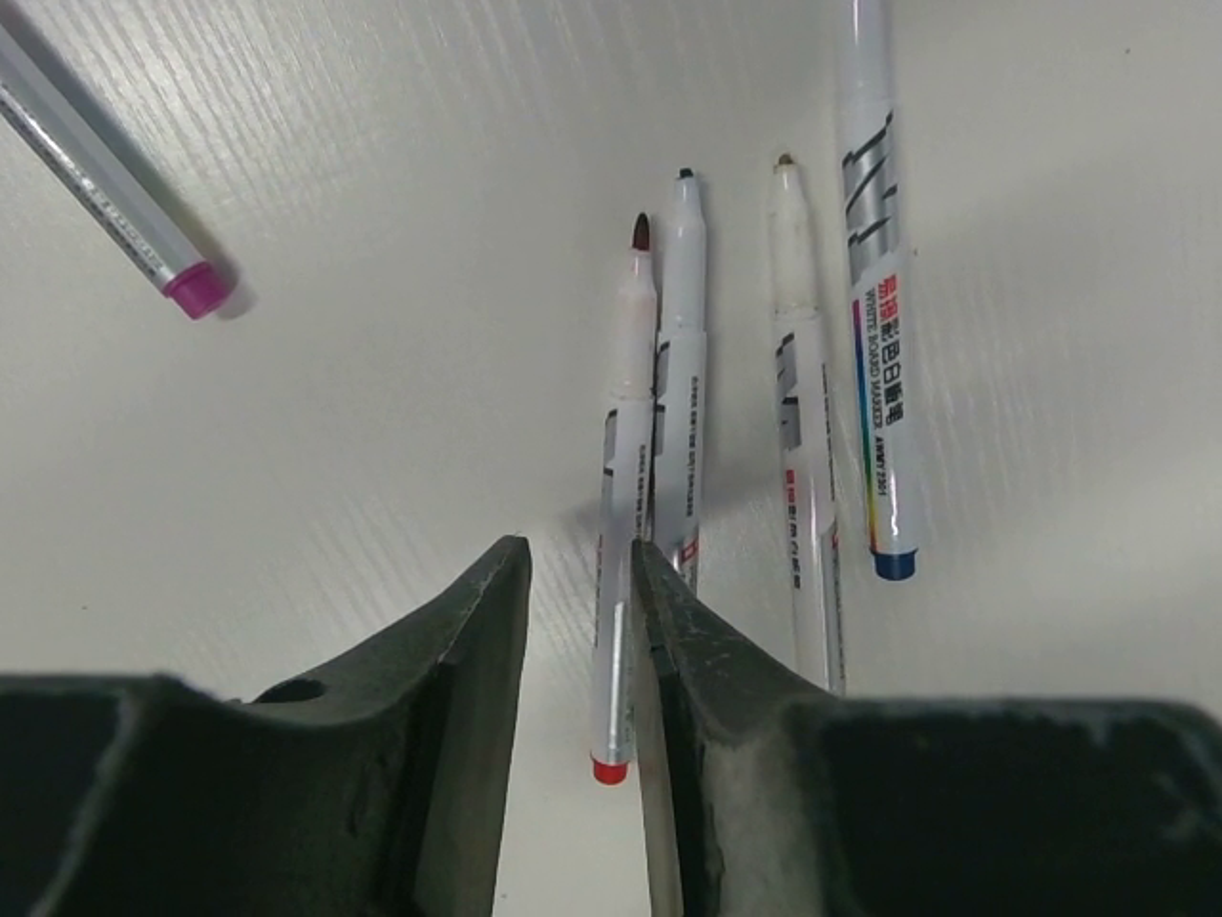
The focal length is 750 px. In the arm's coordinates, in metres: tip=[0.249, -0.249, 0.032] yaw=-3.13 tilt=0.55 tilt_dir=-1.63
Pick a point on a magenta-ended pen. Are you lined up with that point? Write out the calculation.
Magenta-ended pen: at (115, 191)
Going straight down, the gripper lands at: (612, 520)
Gap right in the image ~ -0.092 m
Gap up in the image ~ 0.070 m
Image right, in the arm's axes = (cos(yaw), sin(yaw)) = (cos(-3.13), sin(-3.13)) = (-1.000, -0.012)
Image up, in the arm's axes = (-sin(yaw), cos(yaw)) = (0.012, -1.000)
Move = gap right * image right + gap up * image up = -0.092 * (-1.000, -0.012) + 0.070 * (0.012, -1.000) = (0.093, -0.069) m
Target = tip + move = (0.249, -0.249) + (0.093, -0.069) = (0.342, -0.318) m
Distance to move = sqrt(0.093**2 + (-0.069)**2) = 0.116 m
Lined up (within 0.02 m)? 0.116 >= 0.02, so no
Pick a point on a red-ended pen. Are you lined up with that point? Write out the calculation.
Red-ended pen: at (619, 497)
Going straight down, the gripper lands at: (612, 520)
Gap right in the image ~ 0.002 m
Gap up in the image ~ 0.006 m
Image right, in the arm's axes = (cos(yaw), sin(yaw)) = (cos(-3.13), sin(-3.13)) = (-1.000, -0.012)
Image up, in the arm's axes = (-sin(yaw), cos(yaw)) = (0.012, -1.000)
Move = gap right * image right + gap up * image up = 0.002 * (-1.000, -0.012) + 0.006 * (0.012, -1.000) = (-0.002, -0.006) m
Target = tip + move = (0.249, -0.249) + (-0.002, -0.006) = (0.247, -0.255) m
Distance to move = sqrt((-0.002)**2 + (-0.006)**2) = 0.006 m
Lined up (within 0.02 m)? 0.006 < 0.02, so yes
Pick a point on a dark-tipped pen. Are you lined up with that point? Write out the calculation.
Dark-tipped pen: at (678, 384)
Going straight down, the gripper lands at: (612, 520)
Gap right in the image ~ 0.014 m
Gap up in the image ~ 0.031 m
Image right, in the arm's axes = (cos(yaw), sin(yaw)) = (cos(-3.13), sin(-3.13)) = (-1.000, -0.012)
Image up, in the arm's axes = (-sin(yaw), cos(yaw)) = (0.012, -1.000)
Move = gap right * image right + gap up * image up = 0.014 * (-1.000, -0.012) + 0.031 * (0.012, -1.000) = (-0.014, -0.031) m
Target = tip + move = (0.249, -0.249) + (-0.014, -0.031) = (0.235, -0.280) m
Distance to move = sqrt((-0.014)**2 + (-0.031)**2) = 0.034 m
Lined up (within 0.02 m)? 0.034 >= 0.02, so no
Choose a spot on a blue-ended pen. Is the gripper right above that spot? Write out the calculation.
Blue-ended pen: at (873, 287)
Going straight down, the gripper lands at: (612, 520)
Gap right in the image ~ 0.054 m
Gap up in the image ~ 0.051 m
Image right, in the arm's axes = (cos(yaw), sin(yaw)) = (cos(-3.13), sin(-3.13)) = (-1.000, -0.012)
Image up, in the arm's axes = (-sin(yaw), cos(yaw)) = (0.012, -1.000)
Move = gap right * image right + gap up * image up = 0.054 * (-1.000, -0.012) + 0.051 * (0.012, -1.000) = (-0.053, -0.052) m
Target = tip + move = (0.249, -0.249) + (-0.053, -0.052) = (0.196, -0.301) m
Distance to move = sqrt((-0.053)**2 + (-0.052)**2) = 0.074 m
Lined up (within 0.02 m)? 0.074 >= 0.02, so no
